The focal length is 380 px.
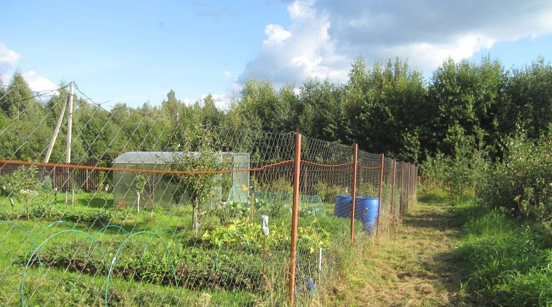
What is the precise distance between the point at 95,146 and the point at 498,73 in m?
21.8

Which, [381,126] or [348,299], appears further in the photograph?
[381,126]

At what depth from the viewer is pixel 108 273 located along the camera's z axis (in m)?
2.49

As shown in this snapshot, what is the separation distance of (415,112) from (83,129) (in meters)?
20.9

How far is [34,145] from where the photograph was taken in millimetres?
1822

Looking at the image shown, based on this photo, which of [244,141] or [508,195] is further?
[508,195]

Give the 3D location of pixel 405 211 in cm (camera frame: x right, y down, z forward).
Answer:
(414, 186, 1234)

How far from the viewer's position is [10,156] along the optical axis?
1685 mm

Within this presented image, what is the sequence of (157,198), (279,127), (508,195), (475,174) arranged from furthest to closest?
(279,127)
(475,174)
(157,198)
(508,195)

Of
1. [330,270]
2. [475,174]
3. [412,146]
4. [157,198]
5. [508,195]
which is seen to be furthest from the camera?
[412,146]

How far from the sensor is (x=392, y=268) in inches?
233

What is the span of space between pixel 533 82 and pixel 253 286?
64.9 feet

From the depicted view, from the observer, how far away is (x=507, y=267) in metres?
5.07

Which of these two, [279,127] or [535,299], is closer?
[535,299]

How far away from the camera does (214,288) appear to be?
14.2 feet

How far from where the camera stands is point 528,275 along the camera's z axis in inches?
179

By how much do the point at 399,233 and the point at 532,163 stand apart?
3.38 metres

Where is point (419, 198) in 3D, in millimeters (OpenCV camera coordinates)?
(6556, 2050, 17578)

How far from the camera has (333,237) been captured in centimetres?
532

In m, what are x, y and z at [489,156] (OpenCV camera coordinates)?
(10.50, 0.13, 18.94)

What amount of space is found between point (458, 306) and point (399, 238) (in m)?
3.83

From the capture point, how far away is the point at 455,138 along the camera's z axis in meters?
19.0

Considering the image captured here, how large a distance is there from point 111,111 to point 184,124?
215cm
